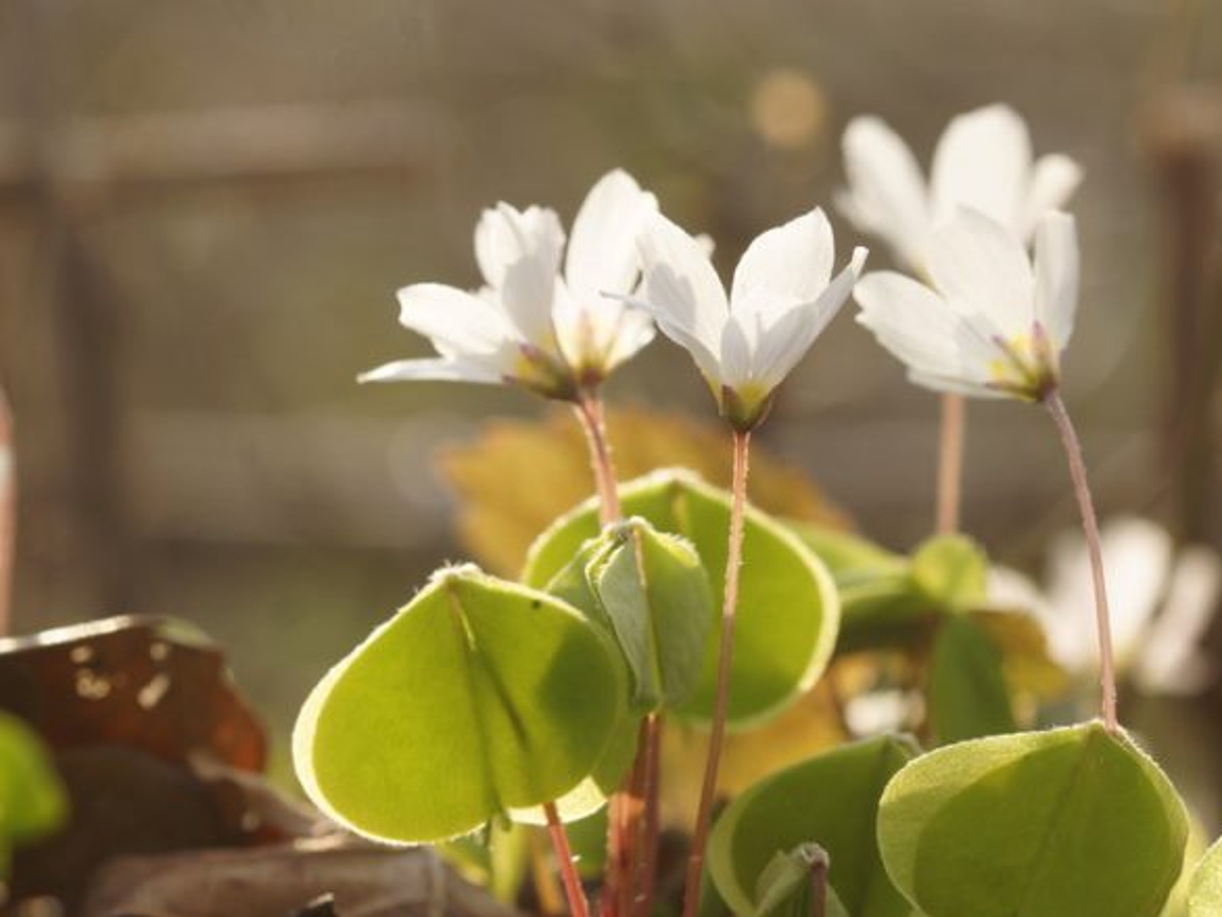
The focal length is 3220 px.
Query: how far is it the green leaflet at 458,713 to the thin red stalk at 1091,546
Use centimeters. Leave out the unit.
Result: 4
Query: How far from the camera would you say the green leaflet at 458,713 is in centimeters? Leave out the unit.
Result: 18
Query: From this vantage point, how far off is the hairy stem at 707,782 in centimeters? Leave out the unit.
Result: 18
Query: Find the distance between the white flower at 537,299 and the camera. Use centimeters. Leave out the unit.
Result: 19
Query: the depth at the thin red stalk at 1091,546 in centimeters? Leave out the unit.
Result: 18
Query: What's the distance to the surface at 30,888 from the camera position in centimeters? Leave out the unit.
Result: 20
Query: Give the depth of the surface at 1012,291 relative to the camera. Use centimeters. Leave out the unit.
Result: 18
